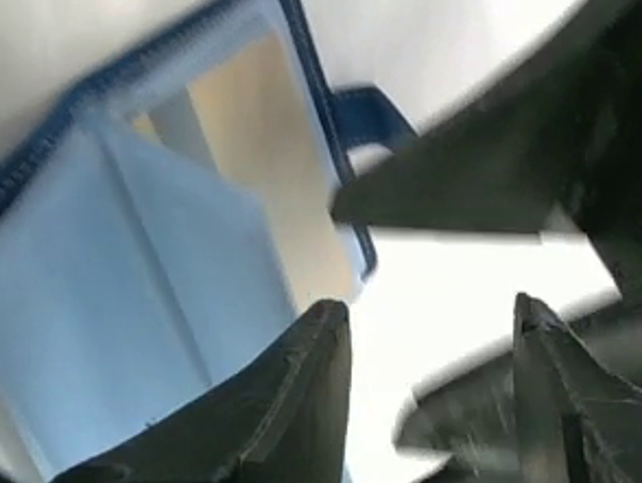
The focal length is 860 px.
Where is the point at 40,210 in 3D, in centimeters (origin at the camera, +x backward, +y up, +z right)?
(-17.8, 0.6, -5.6)

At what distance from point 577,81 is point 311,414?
137mm

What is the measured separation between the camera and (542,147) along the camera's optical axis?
0.218m

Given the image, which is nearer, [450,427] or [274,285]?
[450,427]

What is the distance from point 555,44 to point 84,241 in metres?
0.122

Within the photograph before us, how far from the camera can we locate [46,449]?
18.9cm

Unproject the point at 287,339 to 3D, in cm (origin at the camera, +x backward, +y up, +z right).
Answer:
(-12.4, -1.4, -0.5)

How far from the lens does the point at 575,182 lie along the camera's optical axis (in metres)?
0.227

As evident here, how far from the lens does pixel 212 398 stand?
0.100 metres

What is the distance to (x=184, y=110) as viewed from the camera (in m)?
0.203

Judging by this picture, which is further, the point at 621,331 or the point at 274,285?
the point at 274,285

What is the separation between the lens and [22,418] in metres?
0.183

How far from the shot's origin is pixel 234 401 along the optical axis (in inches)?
3.91

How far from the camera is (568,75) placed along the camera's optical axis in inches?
8.12

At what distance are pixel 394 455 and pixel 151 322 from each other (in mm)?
141

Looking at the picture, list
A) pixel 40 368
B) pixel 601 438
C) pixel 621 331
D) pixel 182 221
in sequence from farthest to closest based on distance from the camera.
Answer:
pixel 182 221 → pixel 40 368 → pixel 621 331 → pixel 601 438

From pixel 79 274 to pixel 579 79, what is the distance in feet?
0.414

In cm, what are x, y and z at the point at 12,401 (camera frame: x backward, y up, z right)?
(-18.0, -3.2, -6.1)

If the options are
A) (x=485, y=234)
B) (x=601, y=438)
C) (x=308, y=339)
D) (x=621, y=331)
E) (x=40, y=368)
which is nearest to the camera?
(x=601, y=438)

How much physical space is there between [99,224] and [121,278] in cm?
1.4

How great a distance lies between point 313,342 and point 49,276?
8.2 centimetres

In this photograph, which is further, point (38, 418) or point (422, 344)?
point (422, 344)

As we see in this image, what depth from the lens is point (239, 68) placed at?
214mm
